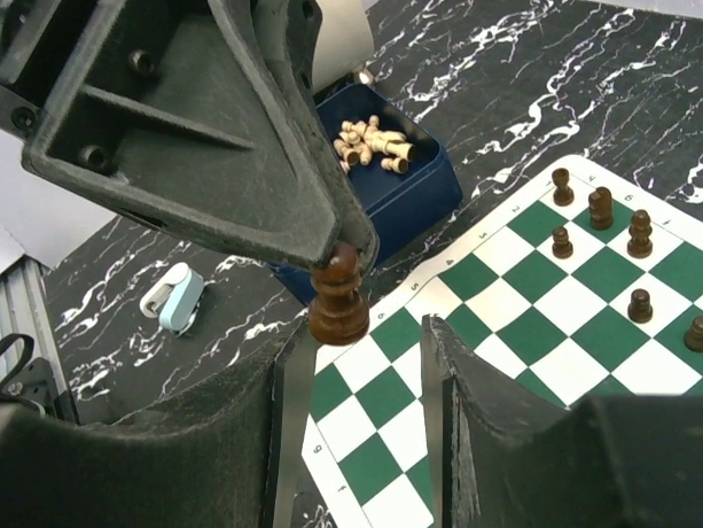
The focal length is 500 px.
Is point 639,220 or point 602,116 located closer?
point 639,220

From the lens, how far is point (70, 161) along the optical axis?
132mm

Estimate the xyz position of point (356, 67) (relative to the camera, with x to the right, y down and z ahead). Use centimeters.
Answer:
(0.7, -23.5, 59.8)

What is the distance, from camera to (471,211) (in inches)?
17.33

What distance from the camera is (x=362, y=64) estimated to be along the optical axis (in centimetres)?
61.1

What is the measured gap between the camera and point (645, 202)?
370 millimetres

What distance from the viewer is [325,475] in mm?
357

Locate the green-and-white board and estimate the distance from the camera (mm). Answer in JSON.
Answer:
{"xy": [546, 320], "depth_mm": 349}

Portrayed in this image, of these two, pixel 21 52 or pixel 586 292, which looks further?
pixel 586 292

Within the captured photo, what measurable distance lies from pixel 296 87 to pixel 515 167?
0.344 metres

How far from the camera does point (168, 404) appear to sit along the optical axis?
8.6 cm

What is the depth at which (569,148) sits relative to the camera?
1.429 feet

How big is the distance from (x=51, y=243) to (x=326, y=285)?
0.749 meters

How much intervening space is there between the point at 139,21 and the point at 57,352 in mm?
550

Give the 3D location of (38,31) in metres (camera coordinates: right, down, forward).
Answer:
(-0.082, -0.061, 0.138)

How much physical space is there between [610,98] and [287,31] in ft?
1.304

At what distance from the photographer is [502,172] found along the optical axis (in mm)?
453

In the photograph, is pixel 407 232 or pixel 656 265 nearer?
pixel 656 265
